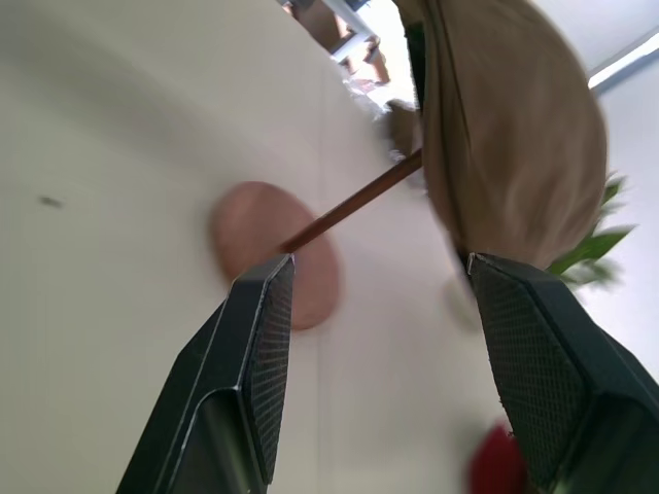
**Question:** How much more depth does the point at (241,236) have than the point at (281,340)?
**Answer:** The point at (241,236) is 25.6 cm farther back.

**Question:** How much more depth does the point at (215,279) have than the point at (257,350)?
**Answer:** The point at (215,279) is 23.5 cm farther back.

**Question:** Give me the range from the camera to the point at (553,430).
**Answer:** Depth: 6.5 cm.

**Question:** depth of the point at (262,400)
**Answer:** Its depth is about 6.7 cm.

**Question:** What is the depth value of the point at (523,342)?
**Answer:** It's about 7.4 cm away.

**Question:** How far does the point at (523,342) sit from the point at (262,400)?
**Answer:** I'd say 4.8 cm.

